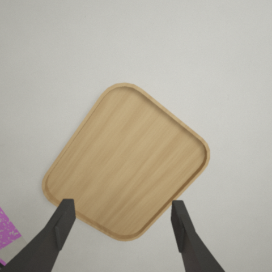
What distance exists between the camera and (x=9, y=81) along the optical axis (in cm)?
18.9

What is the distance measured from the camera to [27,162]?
216 millimetres

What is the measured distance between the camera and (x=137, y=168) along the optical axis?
0.222 meters

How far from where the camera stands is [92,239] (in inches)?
10.04

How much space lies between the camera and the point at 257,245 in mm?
272

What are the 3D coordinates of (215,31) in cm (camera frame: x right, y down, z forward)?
(8.7, -11.5, 18.4)

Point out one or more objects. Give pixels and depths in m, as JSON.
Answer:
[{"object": "tray", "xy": [125, 163], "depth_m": 0.219}]

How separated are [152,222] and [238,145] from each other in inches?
6.23

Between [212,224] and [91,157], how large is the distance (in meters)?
0.209

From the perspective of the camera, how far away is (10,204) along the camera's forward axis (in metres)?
0.232

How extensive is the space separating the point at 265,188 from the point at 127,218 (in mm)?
204

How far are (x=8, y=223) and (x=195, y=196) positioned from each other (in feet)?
0.906

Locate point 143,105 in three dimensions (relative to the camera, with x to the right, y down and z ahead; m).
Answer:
(0.008, -0.037, 0.200)

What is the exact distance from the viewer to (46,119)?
20.2 cm

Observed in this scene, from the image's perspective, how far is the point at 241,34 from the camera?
7.34 inches
